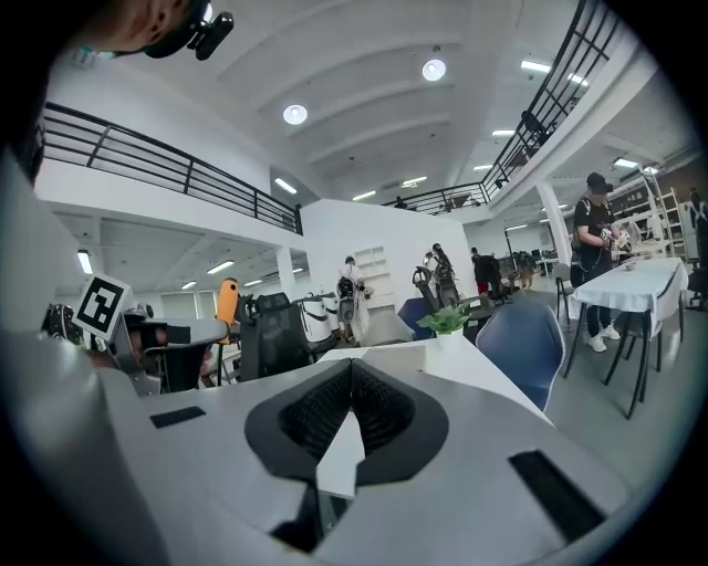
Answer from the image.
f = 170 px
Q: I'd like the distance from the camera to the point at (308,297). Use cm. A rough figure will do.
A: About 301 centimetres
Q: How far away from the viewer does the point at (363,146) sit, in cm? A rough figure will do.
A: About 490 centimetres
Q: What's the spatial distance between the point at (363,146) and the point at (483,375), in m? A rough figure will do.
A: About 6.69 metres
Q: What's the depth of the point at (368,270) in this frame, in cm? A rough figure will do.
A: About 375 centimetres
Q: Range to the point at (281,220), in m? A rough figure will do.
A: About 4.12 metres
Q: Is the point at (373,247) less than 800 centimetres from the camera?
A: Yes
